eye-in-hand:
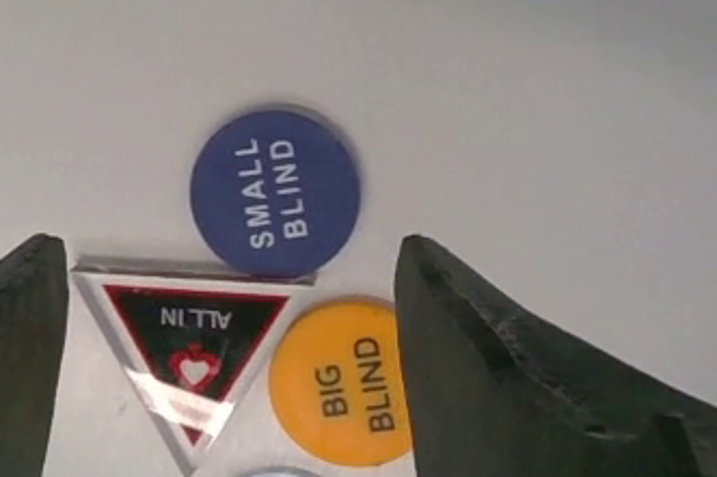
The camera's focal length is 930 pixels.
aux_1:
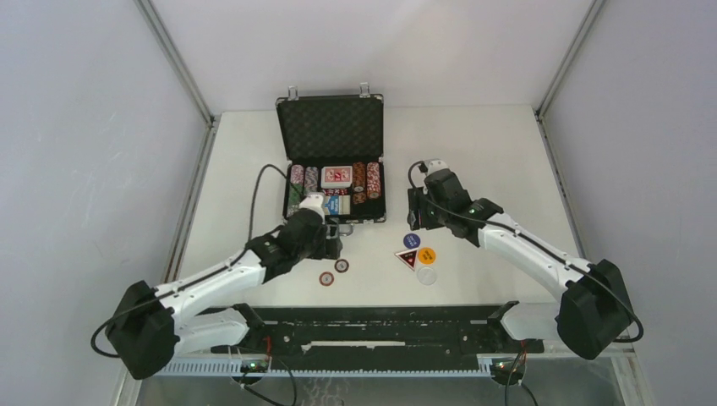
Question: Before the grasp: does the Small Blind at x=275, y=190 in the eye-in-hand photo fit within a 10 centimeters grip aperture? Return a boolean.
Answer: true

